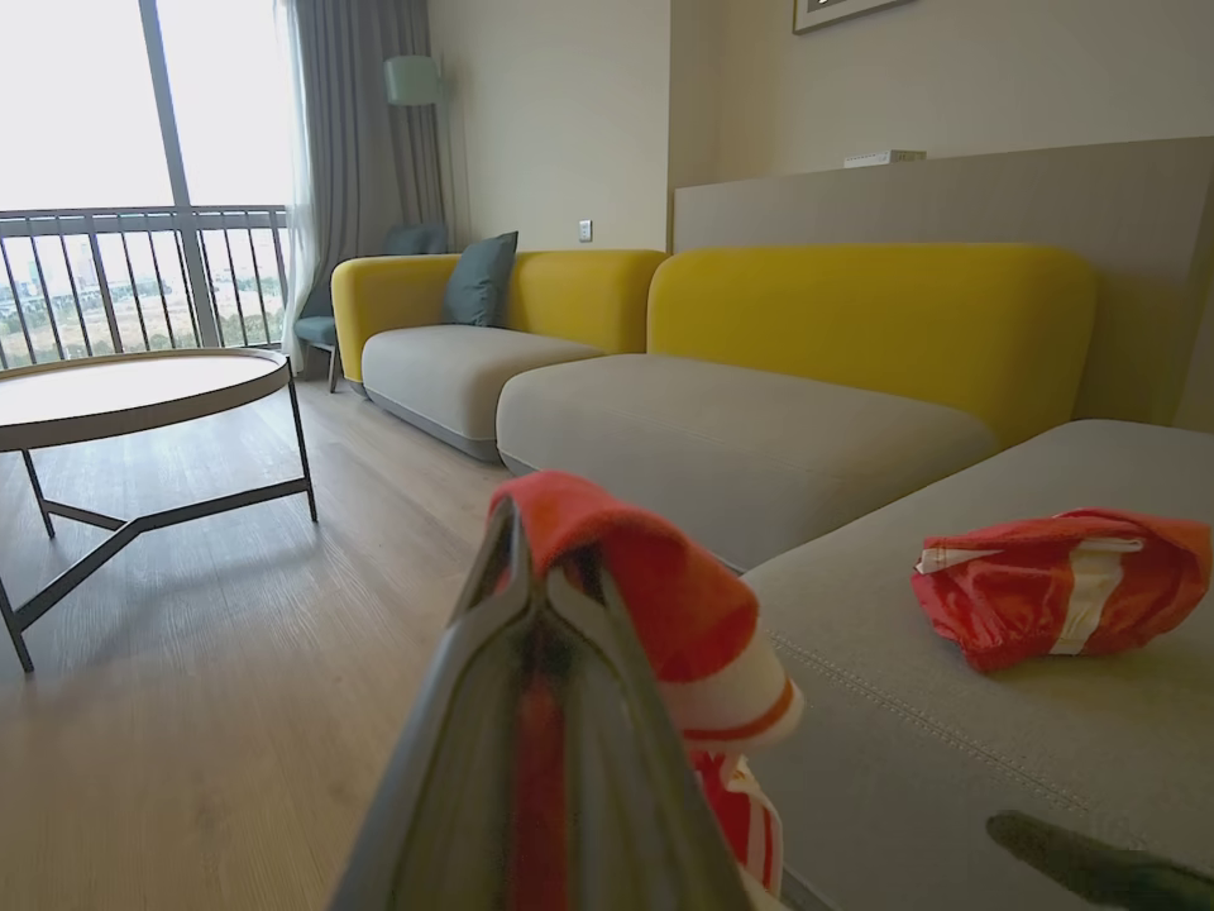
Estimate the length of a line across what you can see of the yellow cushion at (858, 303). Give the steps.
True size ≈ 105.5 cm
Edges: (673, 257), (1083, 360)
Size in the image = √((1083 - 673)² + (360 - 257)²) = 423 px
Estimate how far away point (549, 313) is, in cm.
235.6
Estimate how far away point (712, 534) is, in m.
1.153
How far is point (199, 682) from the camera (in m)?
1.038
